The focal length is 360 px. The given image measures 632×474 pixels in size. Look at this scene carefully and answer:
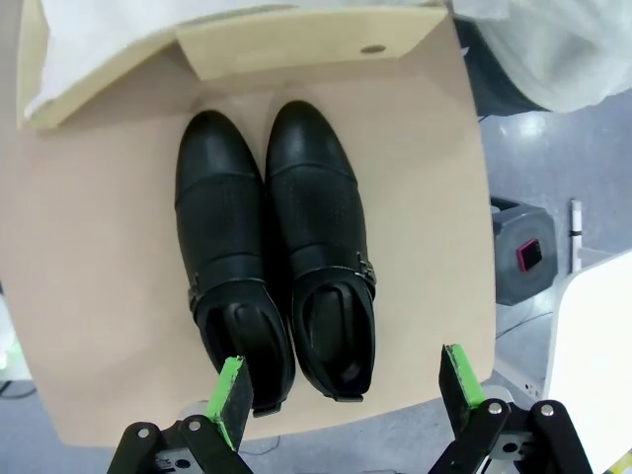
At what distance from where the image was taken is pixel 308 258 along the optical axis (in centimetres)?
26.8

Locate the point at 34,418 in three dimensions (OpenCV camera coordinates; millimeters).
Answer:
(-1415, 871, 1246)

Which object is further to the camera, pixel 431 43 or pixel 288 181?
pixel 431 43

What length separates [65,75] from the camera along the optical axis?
0.269 m

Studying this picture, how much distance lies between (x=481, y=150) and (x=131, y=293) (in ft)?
1.365

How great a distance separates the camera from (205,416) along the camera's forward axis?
10.1 centimetres

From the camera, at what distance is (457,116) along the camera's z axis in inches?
14.21

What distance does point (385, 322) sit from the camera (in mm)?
379

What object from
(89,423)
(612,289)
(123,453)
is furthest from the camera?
(612,289)

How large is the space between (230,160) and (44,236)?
239 millimetres

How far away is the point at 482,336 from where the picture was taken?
0.401 m

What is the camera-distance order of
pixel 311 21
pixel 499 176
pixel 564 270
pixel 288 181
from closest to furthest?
pixel 311 21 < pixel 288 181 < pixel 499 176 < pixel 564 270

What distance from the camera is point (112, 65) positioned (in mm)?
217

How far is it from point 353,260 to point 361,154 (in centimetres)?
12.8

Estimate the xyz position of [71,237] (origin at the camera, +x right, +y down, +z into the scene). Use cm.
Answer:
(-26.2, -0.9, 32.5)

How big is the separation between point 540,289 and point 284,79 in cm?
100.1

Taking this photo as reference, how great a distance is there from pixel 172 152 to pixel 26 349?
316mm

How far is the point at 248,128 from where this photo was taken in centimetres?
33.4

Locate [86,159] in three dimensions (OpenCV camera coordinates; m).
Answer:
(-0.240, -0.090, 0.316)

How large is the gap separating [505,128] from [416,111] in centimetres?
120.0

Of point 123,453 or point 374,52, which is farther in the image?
point 374,52

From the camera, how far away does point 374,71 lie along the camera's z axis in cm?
34.3

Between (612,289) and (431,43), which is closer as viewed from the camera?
(431,43)
